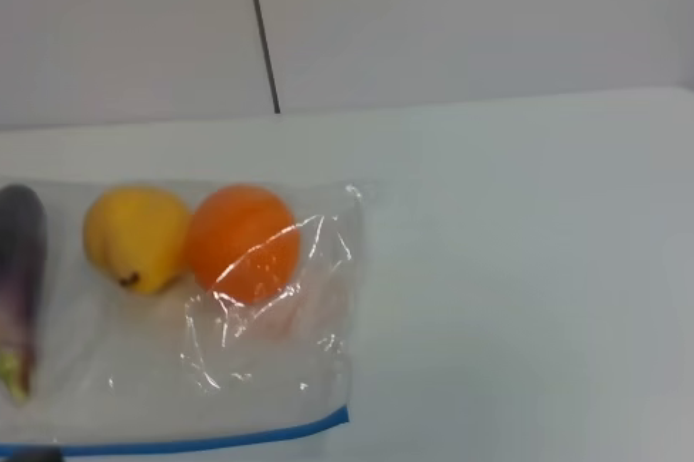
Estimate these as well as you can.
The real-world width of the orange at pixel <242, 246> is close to 74 mm.
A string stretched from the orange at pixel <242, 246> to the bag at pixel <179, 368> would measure 87 mm.
